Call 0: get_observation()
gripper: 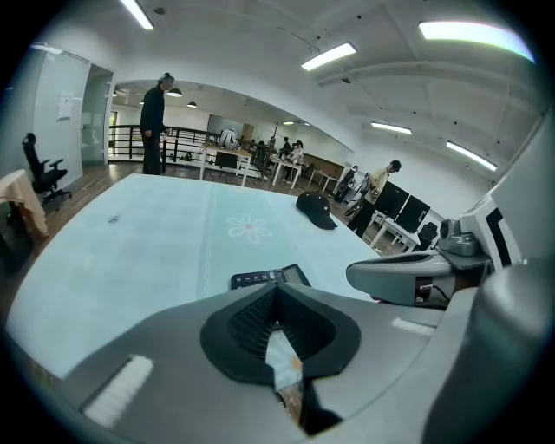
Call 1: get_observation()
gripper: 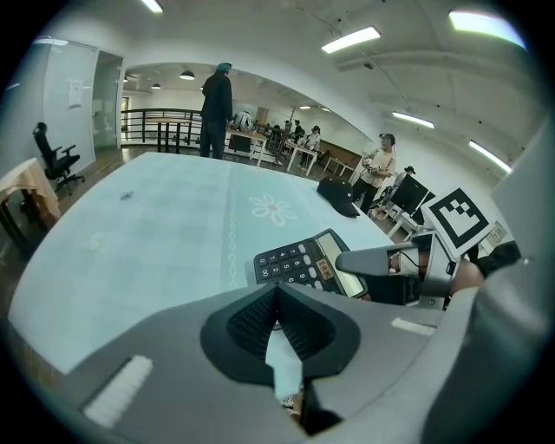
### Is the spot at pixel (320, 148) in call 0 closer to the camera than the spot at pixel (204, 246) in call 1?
No

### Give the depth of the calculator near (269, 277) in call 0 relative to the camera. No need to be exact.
~25 cm

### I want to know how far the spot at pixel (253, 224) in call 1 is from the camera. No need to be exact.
~31 cm

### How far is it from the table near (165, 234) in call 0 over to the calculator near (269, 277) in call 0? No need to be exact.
~27 cm

